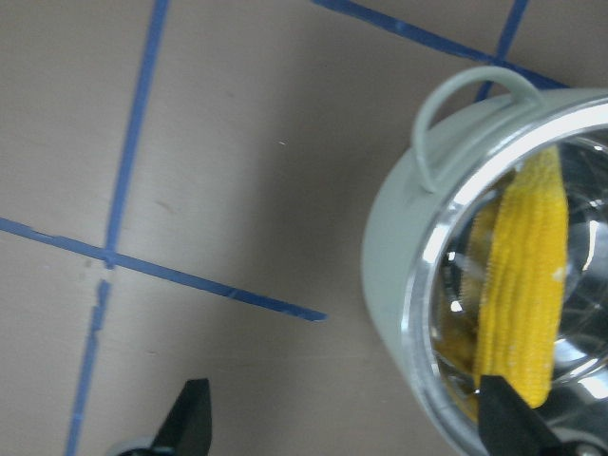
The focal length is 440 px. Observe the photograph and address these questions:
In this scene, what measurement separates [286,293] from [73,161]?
0.682ft

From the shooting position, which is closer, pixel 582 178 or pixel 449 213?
pixel 449 213

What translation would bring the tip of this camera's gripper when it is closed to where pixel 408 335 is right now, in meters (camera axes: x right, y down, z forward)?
(0.046, 0.004, 0.094)

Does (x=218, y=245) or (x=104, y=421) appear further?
(x=104, y=421)

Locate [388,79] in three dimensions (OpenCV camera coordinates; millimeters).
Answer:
(63, -117, 346)

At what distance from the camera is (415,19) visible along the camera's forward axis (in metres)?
0.34

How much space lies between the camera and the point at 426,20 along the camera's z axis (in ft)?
1.10

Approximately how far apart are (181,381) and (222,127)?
0.23m

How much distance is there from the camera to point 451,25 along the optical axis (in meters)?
0.34

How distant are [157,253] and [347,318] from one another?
6.91 inches

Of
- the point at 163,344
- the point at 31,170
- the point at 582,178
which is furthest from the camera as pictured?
the point at 163,344

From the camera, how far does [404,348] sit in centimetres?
25.9

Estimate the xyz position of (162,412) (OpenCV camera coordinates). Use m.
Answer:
(-0.136, 0.174, 0.412)

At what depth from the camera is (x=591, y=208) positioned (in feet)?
1.11

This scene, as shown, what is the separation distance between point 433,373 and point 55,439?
0.37 m

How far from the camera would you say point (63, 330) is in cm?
39.2

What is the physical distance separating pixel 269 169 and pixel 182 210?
0.265ft

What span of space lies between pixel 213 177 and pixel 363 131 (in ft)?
0.42

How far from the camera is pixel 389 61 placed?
1.126 feet

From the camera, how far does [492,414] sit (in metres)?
0.13

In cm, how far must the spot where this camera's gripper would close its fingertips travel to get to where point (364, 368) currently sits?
25.5

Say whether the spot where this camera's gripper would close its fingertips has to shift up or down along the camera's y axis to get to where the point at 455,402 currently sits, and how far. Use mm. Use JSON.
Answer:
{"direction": "down", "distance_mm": 49}

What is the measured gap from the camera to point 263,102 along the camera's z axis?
0.35 meters

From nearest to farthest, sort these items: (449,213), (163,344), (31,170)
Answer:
(449,213), (31,170), (163,344)

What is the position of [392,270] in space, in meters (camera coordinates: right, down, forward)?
(0.052, 0.027, 0.273)

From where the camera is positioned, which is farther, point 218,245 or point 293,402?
point 293,402

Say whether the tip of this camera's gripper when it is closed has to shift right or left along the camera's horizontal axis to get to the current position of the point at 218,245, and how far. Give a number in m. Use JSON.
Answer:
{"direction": "left", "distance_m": 0.088}
